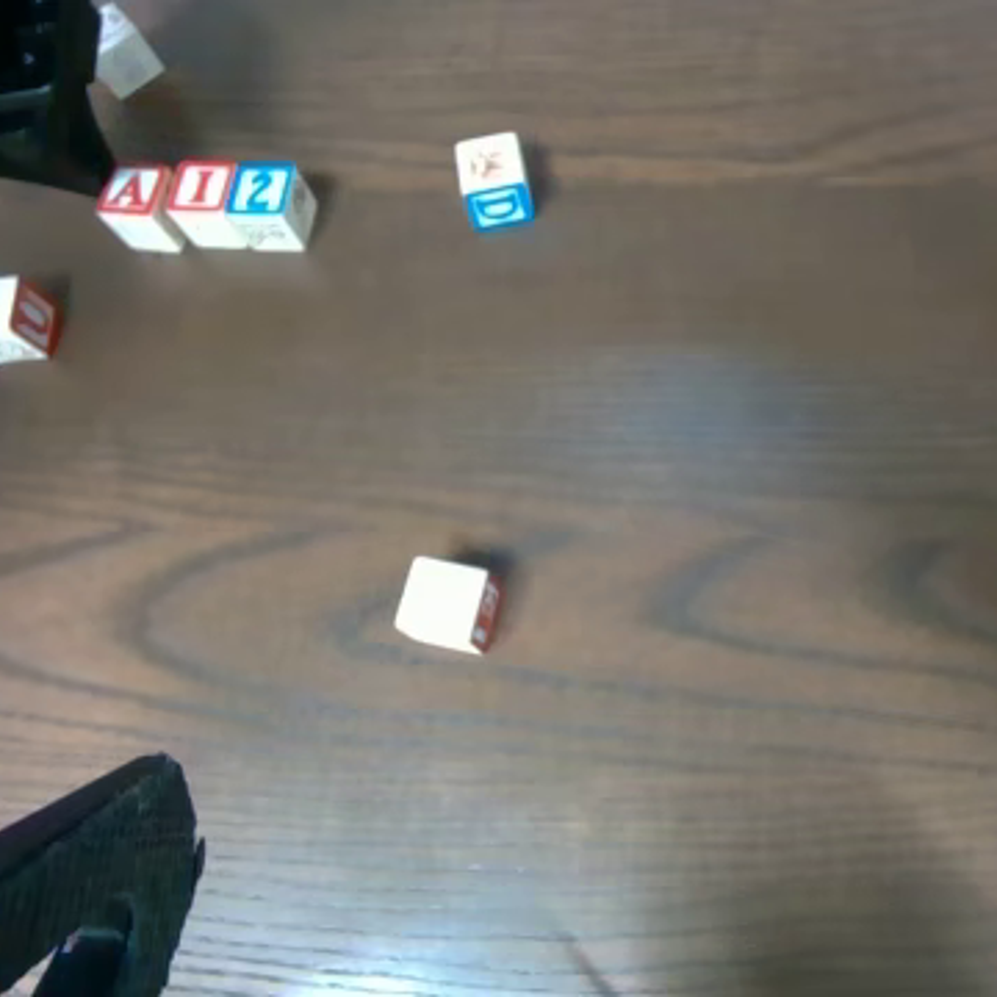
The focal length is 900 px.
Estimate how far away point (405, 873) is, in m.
0.349
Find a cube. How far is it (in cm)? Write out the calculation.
Position in the image: (447, 613)
Edges: (403, 596), (495, 614)
Apparent span = sqrt((495 - 403)^2 + (614 - 596)^2) = 94 px
True span ≈ 3.7 cm
Depth = focal length * true span / apparent span = 900 * 3.7 / 94 = 35.4 cm
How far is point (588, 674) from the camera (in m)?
0.368
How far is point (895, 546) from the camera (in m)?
0.375
